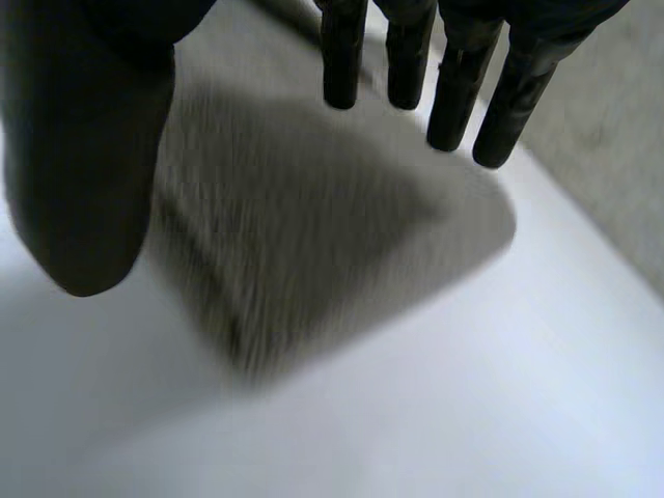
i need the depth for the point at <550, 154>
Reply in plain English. From the look of it, the point at <550, 154> is 558 mm from the camera.
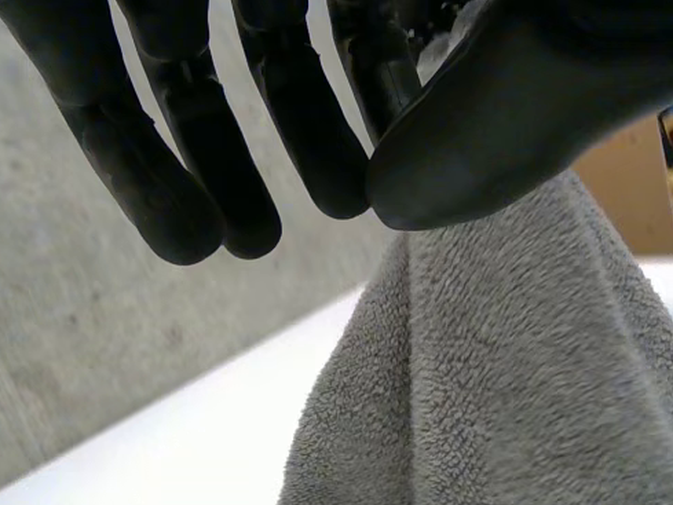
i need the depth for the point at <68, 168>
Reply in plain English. From the look of it, the point at <68, 168> is 692 mm from the camera.
